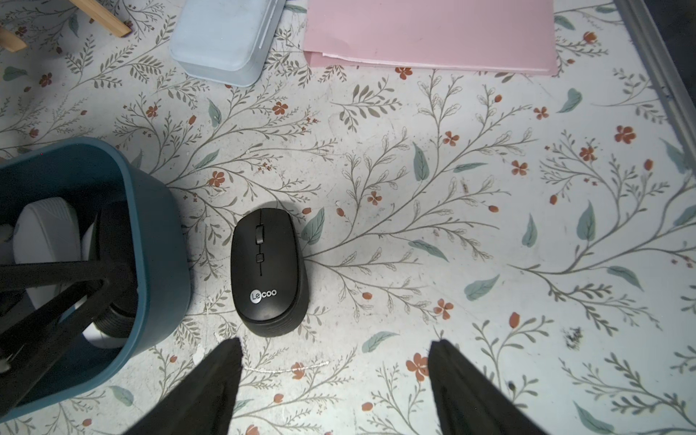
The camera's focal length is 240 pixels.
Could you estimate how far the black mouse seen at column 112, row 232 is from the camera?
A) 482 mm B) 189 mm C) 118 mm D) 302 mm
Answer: B
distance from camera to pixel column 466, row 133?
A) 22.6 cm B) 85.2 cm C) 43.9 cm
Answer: A
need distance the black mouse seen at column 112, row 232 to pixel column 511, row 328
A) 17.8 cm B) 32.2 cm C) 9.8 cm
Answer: B
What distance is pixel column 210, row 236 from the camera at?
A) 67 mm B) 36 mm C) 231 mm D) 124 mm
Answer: C
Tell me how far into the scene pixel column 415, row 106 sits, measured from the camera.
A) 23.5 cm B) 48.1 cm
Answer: A
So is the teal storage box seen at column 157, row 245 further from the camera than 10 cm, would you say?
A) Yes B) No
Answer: A
